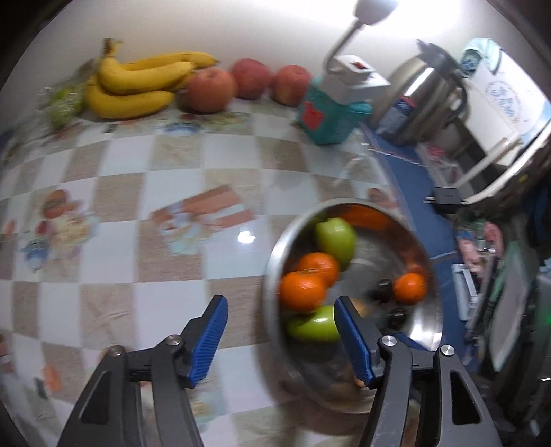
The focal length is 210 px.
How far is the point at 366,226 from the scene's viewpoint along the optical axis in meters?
0.243

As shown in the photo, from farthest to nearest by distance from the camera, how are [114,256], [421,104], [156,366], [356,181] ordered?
[421,104], [356,181], [114,256], [156,366]

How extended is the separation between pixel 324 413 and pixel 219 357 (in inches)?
4.70

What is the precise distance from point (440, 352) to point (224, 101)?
0.336 m

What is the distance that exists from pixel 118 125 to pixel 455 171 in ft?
2.546

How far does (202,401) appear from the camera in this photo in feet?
0.403

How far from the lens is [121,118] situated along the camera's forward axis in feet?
0.730

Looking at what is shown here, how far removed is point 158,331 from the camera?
14.2cm

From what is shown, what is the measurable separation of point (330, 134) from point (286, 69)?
148 mm

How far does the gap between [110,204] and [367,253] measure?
0.299 m

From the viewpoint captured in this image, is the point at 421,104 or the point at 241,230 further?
the point at 421,104

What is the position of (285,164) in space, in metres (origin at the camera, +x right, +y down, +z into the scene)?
(0.013, -0.075, 0.263)

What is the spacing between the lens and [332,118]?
0.263 m

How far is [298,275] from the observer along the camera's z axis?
157 mm

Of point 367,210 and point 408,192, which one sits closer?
point 367,210

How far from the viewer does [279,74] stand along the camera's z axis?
30.0 centimetres

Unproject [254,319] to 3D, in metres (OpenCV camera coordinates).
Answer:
(-0.018, 0.083, 0.172)

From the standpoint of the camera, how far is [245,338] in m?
0.161

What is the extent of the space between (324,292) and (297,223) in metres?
0.066

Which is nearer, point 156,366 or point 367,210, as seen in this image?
point 156,366

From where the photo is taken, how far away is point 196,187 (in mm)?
213

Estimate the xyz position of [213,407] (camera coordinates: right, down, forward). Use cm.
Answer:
(-5.4, 15.2, 12.3)

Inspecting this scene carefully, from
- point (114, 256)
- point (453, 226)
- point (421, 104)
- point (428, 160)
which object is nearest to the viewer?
point (114, 256)
